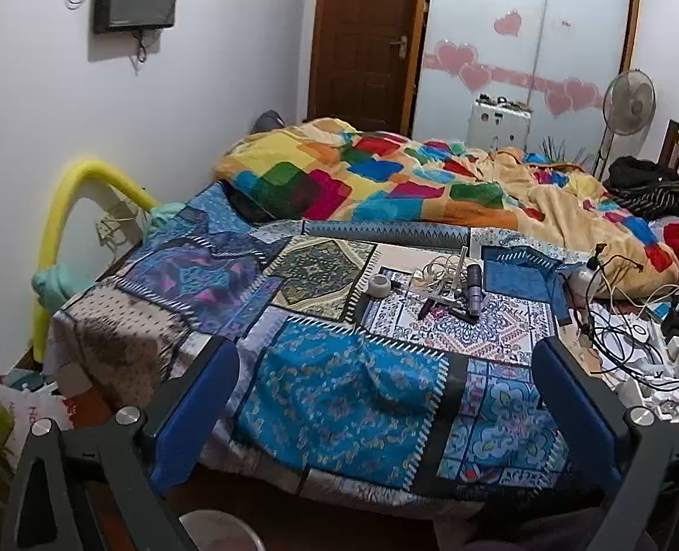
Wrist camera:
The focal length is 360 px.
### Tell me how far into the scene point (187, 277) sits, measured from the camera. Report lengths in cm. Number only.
54

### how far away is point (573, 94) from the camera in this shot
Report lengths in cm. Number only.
174

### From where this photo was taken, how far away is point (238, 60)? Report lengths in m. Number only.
1.70

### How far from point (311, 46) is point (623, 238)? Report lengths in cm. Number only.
269

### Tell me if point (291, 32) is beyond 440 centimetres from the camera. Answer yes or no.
No.

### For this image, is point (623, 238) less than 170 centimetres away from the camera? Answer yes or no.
Yes.

